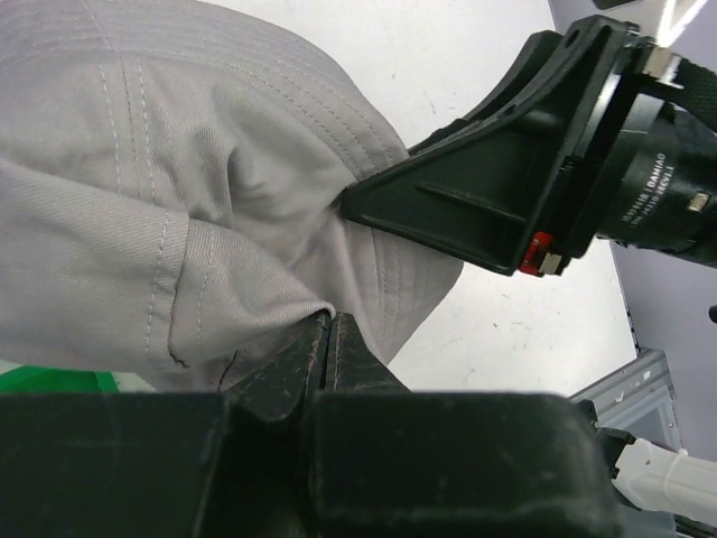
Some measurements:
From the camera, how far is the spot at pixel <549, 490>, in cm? 3.0 centimetres
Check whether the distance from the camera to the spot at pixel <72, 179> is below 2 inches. Nope
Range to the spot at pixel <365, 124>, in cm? 18.7 centimetres
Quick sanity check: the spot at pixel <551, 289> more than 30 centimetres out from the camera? Yep
